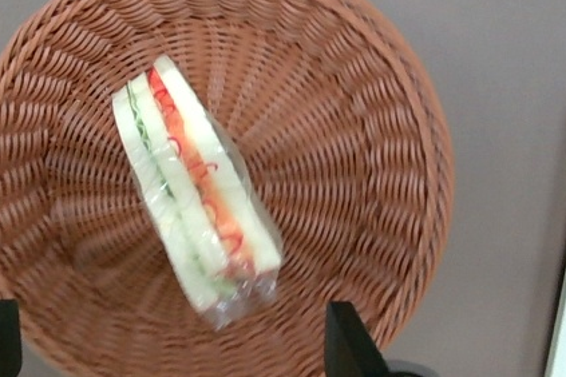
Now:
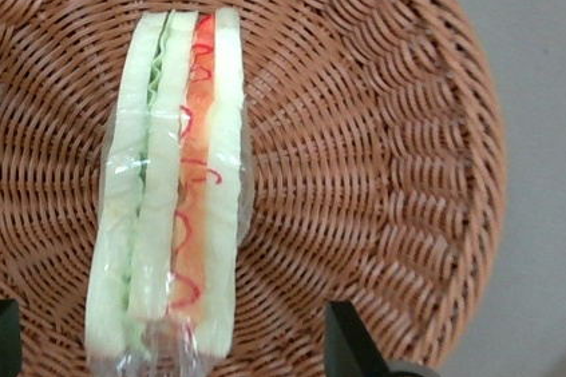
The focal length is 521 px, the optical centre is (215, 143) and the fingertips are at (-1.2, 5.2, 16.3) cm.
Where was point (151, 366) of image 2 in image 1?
[237, 296]
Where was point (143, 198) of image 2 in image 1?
[177, 206]
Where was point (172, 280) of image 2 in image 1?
[221, 241]
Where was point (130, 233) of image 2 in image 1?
[181, 230]
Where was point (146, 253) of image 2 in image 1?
[197, 235]
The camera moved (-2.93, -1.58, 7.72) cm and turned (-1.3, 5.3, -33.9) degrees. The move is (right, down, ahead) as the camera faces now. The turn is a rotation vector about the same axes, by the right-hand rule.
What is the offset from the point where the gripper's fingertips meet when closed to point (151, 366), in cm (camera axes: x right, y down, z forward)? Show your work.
Match in image 1: (237, 296)
Lens distortion: small
With the camera's turn undone = (237, 296) rotated by (1.3, -5.3, 33.9) degrees = (106, 257)
Shift in y = 257 - 366 = -109 px
Pixels from centre = 257 - 143 = 114 px
Depth = (focal length * move down - pixels from centre * move ahead) / shift = (521 * (-1.58) - 114 * 7.72) / (-109) = (-823.18 - 880.08) / (-109) = -1703.26 / (-109) = 15.6 cm
Right of the camera = (x - centre x) * depth / focal length = (151 - 215) * 15.6 / 521 = -1.9 cm
Down from the camera = (y - centre y) * depth / focal length = (366 - 143) * 15.6 / 521 = 6.7 cm
Offset = (right, down, depth) - fingertips = (-1.9, 6.7, 15.6) - (-1.2, 5.2, 16.3) = (-0.7, 1.5, -0.7) cm
Between the fingers? maybe
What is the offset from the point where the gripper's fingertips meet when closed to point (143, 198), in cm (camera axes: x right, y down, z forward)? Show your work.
Match in image 1: (177, 206)
Lens distortion: small
With the camera's turn undone = (177, 206) rotated by (1.3, -5.3, 33.9) degrees = (105, 149)
Shift in y = 149 - 198 = -49 px
Pixels from centre = 149 - 143 = 6 px
Depth = (focal length * move down - pixels from centre * move ahead) / shift = (521 * (-1.58) - 6 * 7.72) / (-49) = (-823.18 - 46.32) / (-49) = -869.5 / (-49) = 17.7 cm
Right of the camera = (x - centre x) * depth / focal length = (143 - 215) * 17.7 / 521 = -2.4 cm
Down from the camera = (y - centre y) * depth / focal length = (198 - 143) * 17.7 / 521 = 1.9 cm
Offset = (right, down, depth) - fingertips = (-2.4, 1.9, 17.7) - (-1.2, 5.2, 16.3) = (-1.2, -3.3, 1.4) cm
Between the fingers? no
